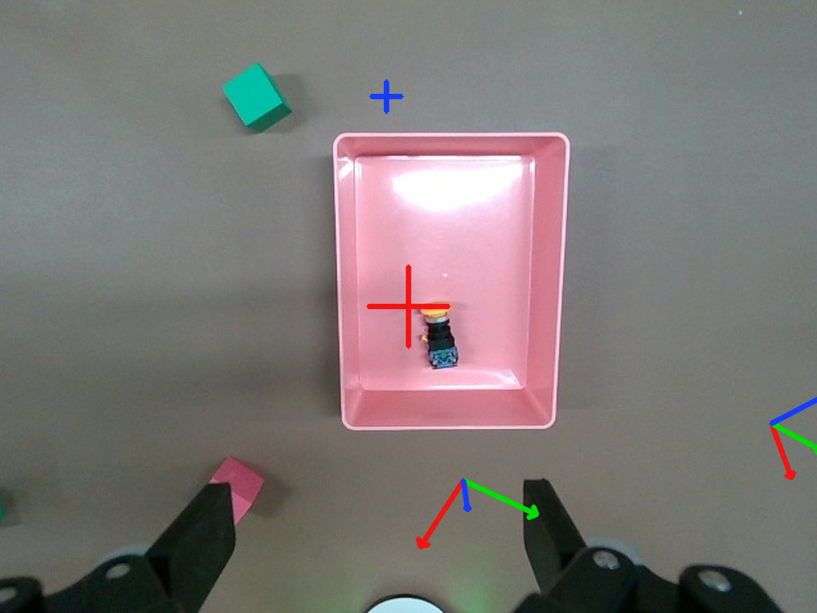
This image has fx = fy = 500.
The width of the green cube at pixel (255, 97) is 0.05 metres.
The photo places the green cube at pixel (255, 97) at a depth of 0.53 metres.
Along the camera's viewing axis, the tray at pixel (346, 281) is 0.57 metres out.
